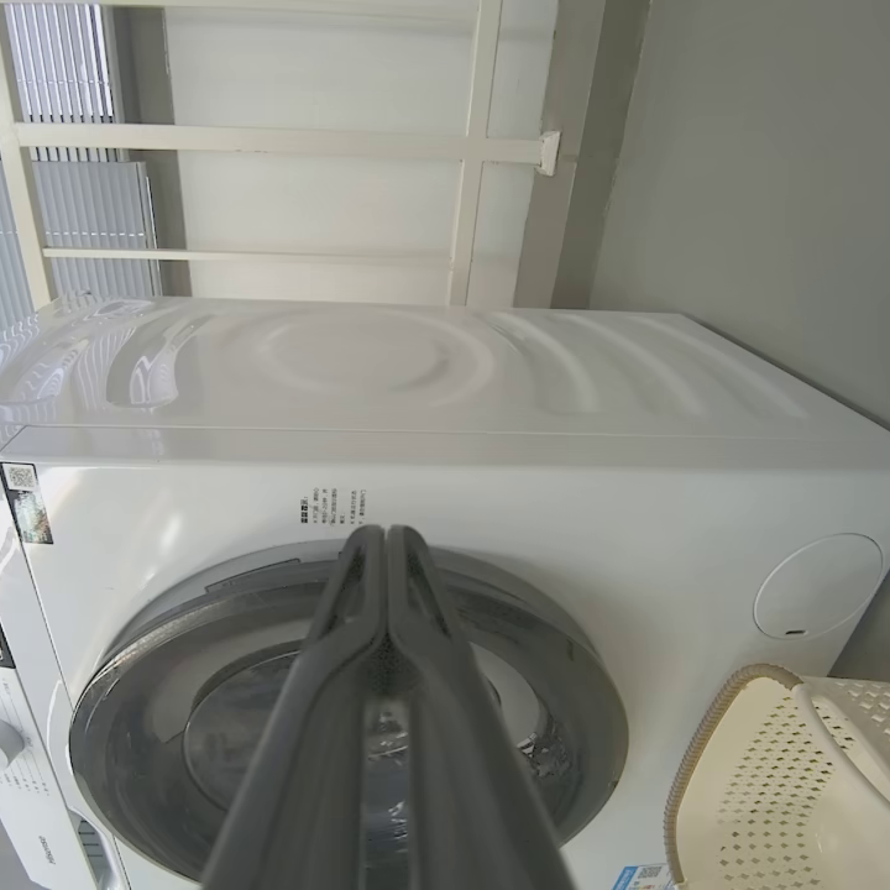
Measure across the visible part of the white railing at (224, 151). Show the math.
Physical span ~ 89.1 cm
Edge pixels: (0, 153), (556, 150)
Span in pixels = sqrt((556 - 0)**2 + (153 - 150)**2) = 556 px
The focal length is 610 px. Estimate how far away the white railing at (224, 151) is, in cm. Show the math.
Depth = focal length * physical span / span in pixels = 610 * 89.1 / 556 = 97.8 cm
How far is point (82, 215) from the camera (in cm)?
109.7
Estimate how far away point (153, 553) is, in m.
0.42
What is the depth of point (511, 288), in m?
1.21
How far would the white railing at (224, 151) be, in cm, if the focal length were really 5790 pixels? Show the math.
Depth = focal length * physical span / span in pixels = 5790 * 89.1 / 556 = 927.9 cm
